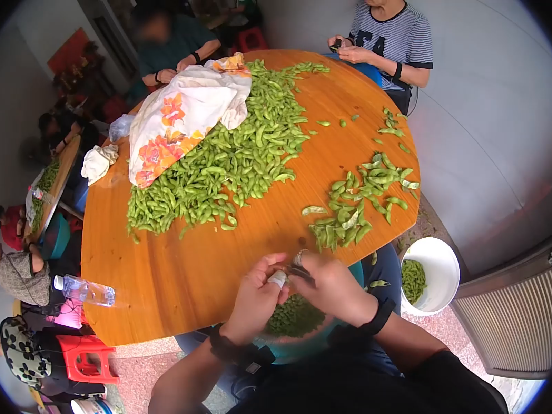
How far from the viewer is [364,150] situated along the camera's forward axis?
1.509ft

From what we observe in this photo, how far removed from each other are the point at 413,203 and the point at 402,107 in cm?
67.1

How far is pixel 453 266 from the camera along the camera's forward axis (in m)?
0.665

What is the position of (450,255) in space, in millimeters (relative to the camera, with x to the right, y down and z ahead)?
(762, 211, 672)

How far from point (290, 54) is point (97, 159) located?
3.050ft

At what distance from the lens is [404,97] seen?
745 mm

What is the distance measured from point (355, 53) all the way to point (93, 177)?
116.0 cm

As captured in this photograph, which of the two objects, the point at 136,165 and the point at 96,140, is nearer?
the point at 136,165

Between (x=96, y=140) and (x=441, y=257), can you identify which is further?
(x=96, y=140)

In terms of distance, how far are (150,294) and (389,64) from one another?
1083mm

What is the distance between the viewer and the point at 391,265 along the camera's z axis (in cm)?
45.5

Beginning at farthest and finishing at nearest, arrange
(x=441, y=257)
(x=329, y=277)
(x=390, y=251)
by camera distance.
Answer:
(x=441, y=257) > (x=390, y=251) > (x=329, y=277)

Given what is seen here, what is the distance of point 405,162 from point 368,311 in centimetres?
35.2

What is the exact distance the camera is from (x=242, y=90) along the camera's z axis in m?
0.431

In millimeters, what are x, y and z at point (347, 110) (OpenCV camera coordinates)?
(204, -272, 532)

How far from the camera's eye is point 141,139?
416mm

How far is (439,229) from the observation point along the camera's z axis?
110.1 cm

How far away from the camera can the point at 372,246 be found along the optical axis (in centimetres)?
36.6

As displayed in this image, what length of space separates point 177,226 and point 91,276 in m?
0.374

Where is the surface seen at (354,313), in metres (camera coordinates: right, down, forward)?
(0.108, 0.145, 0.250)

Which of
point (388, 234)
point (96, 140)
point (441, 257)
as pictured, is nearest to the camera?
point (388, 234)

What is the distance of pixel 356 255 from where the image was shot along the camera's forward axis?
14.23 inches
